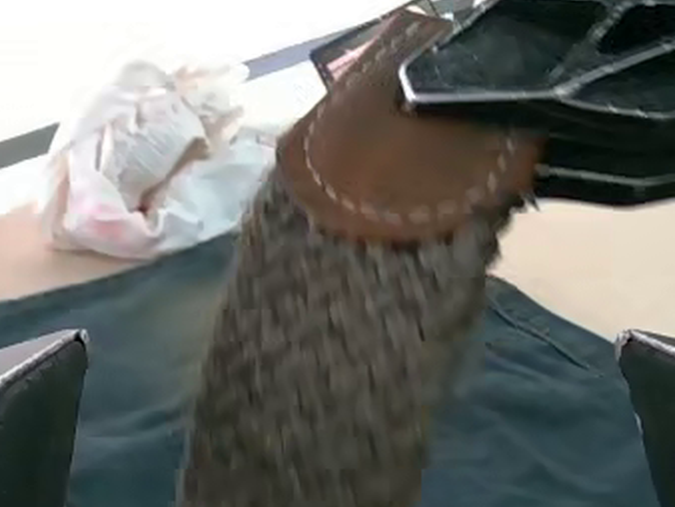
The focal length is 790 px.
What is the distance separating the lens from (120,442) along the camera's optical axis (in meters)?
0.341

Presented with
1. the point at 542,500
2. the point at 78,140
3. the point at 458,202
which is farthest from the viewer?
the point at 78,140

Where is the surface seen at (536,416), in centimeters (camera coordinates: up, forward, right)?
(-7.4, 35.4, 8.9)

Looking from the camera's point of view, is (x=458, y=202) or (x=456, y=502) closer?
(x=458, y=202)

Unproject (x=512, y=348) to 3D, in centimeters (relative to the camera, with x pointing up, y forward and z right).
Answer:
(-4.9, 40.3, 8.8)

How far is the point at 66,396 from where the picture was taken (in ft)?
0.304

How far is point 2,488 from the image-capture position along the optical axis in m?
0.070

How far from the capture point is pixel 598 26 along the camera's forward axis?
0.100 meters

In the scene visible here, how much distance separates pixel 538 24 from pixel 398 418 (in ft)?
0.178

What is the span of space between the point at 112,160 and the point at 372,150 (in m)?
0.491

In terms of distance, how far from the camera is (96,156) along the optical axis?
1.852 ft

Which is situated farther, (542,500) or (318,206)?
(542,500)

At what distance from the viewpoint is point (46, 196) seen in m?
0.580

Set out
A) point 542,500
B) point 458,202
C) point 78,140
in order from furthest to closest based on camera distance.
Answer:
point 78,140, point 542,500, point 458,202

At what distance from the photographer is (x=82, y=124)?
0.569 metres

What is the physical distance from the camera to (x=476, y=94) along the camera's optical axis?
102 millimetres

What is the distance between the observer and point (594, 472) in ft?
1.044

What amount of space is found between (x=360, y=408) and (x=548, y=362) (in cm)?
30.9

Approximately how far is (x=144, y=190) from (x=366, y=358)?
0.500 m

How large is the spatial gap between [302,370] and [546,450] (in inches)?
10.10

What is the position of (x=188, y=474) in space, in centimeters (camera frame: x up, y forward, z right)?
(-3.2, 11.1, -2.2)

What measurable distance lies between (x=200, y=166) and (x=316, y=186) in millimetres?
502

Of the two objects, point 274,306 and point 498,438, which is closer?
point 274,306
